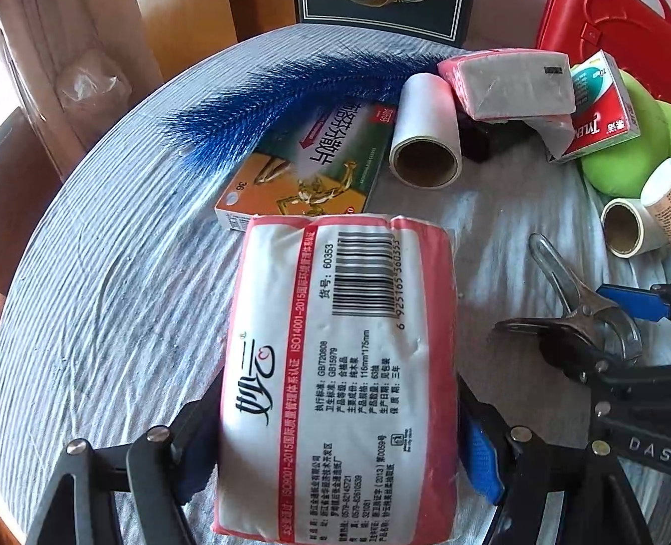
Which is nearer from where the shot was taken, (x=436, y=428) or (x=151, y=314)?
(x=436, y=428)

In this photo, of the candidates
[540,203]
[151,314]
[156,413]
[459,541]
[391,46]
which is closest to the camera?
[459,541]

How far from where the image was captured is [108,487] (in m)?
0.051

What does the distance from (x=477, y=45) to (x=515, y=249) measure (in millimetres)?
441

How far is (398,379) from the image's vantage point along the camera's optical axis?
0.267ft

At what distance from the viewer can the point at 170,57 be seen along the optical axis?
0.554m

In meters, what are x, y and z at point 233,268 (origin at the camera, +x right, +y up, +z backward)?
(-0.058, 0.003, -0.170)

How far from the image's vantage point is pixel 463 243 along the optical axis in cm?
17.3

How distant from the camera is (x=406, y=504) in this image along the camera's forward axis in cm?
6.6

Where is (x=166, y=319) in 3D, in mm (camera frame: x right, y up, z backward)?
(-97, -26, -155)

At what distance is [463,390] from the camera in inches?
3.59

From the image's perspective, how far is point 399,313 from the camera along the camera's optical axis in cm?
9.0

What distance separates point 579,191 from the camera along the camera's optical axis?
197mm

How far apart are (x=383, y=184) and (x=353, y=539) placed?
19.1 cm

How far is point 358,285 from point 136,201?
0.208 metres

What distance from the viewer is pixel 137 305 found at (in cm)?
16.0

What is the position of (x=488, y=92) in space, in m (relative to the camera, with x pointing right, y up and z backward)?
(0.099, 0.120, -0.158)

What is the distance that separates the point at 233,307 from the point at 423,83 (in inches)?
8.32

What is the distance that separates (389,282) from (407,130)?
0.122 m

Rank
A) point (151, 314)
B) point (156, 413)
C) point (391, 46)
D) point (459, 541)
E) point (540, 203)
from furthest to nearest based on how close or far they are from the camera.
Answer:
point (391, 46), point (540, 203), point (151, 314), point (156, 413), point (459, 541)

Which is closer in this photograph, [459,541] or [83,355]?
[459,541]
